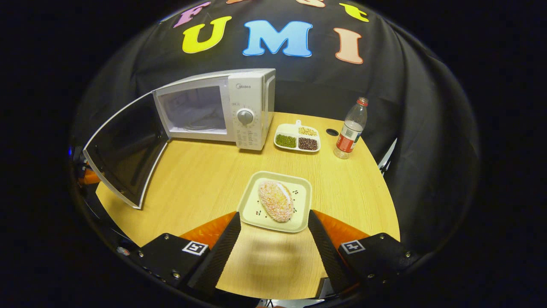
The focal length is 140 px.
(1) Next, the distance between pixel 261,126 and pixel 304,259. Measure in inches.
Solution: From pixel 261,126 to pixel 304,259 it is 14.2 in.
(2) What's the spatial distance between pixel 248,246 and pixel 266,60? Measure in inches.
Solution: The straight-line distance between pixel 248,246 and pixel 266,60 is 31.1 in.
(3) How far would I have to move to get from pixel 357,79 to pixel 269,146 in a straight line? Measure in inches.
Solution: In the real scene, pixel 357,79 and pixel 269,146 are separated by 24.8 in, point to point.
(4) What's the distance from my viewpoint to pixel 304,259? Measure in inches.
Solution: Measured from the camera, pixel 304,259 is 7.4 in away.
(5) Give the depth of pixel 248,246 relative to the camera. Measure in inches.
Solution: The distance from the camera to pixel 248,246 is 8.2 in.
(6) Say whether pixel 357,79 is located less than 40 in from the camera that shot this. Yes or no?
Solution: Yes.
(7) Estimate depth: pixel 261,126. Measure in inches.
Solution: The distance from the camera to pixel 261,126 is 13.5 in.
